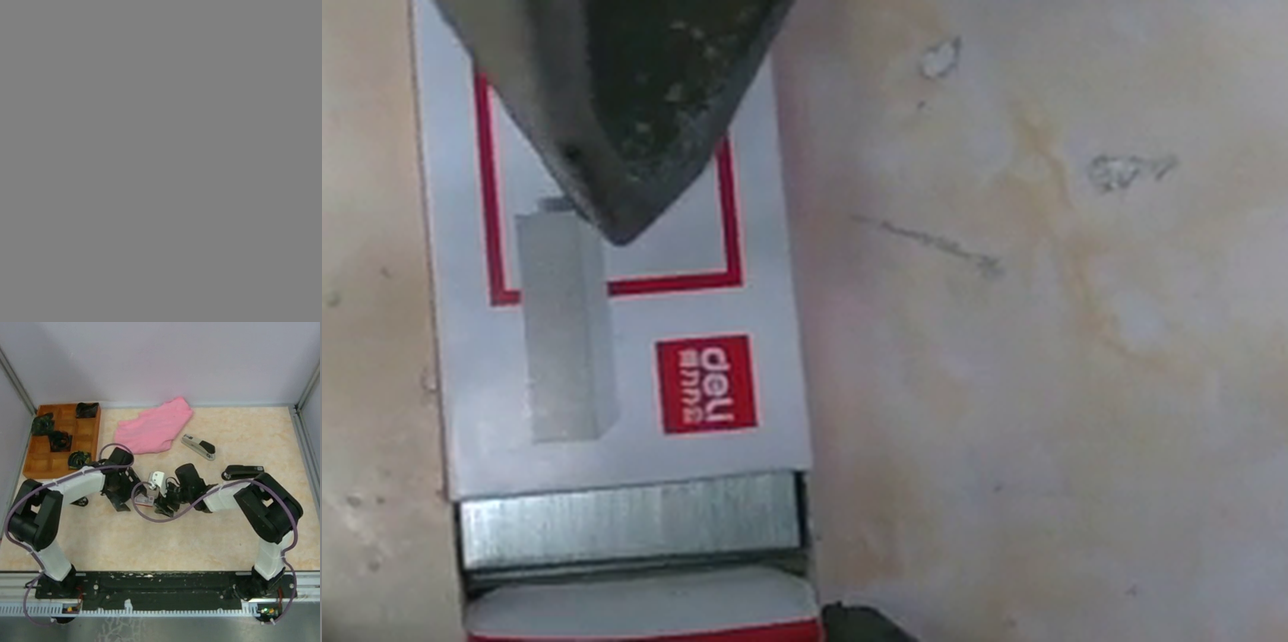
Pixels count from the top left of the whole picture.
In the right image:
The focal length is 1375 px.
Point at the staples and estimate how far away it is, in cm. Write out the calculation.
Location: (627, 523)
Opposite edges: (461, 547), (801, 510)
Size in pixels = sqrt((801 - 461)**2 + (547 - 510)**2) = 342 px
True size ~ 3.6 cm
Depth = focal length * true size / size in pixels = 1375 * 3.6 / 342 = 14.5 cm
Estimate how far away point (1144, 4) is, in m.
0.161
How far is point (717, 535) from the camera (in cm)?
14.6
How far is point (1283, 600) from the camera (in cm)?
15.4
